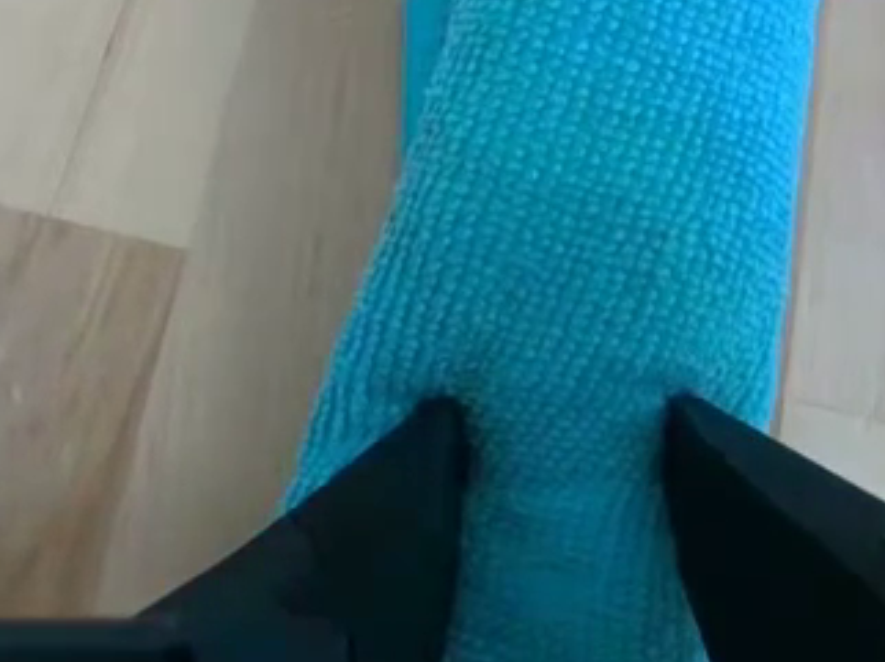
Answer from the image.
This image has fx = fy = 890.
- How far is the towel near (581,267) from where the fingertips are? Round it.
- Estimated at 1 inch.
